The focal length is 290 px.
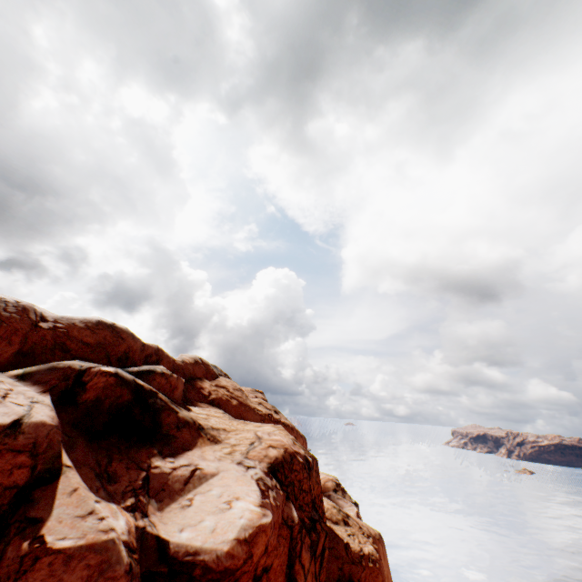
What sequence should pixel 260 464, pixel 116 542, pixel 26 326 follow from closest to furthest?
pixel 116 542 → pixel 260 464 → pixel 26 326

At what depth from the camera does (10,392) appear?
14.5 meters

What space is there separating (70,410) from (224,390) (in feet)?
61.1

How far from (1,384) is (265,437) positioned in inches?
637

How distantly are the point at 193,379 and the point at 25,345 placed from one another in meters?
15.5

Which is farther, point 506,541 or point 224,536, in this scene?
point 506,541

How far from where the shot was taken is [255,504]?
14.5 metres

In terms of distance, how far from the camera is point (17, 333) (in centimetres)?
1938

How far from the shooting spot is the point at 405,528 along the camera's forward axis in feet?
223

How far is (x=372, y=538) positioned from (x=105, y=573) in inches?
1073

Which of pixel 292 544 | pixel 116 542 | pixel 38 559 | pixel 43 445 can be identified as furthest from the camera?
pixel 292 544

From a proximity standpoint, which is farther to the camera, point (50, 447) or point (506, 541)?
point (506, 541)

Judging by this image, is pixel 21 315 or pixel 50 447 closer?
pixel 50 447

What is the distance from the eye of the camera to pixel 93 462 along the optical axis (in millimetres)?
14086

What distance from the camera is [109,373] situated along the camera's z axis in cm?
1792

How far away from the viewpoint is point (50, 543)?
9727mm

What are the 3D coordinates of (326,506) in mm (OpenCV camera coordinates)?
(3279, 20225, 27250)

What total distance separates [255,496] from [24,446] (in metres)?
10.6

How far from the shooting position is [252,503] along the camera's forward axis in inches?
571

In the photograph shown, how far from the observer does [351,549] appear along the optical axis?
22641mm

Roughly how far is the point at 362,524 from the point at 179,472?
76.4ft

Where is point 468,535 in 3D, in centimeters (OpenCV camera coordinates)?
(4055, 5569, 6638)

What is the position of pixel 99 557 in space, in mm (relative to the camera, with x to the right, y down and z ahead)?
(-6552, 9136, 9961)
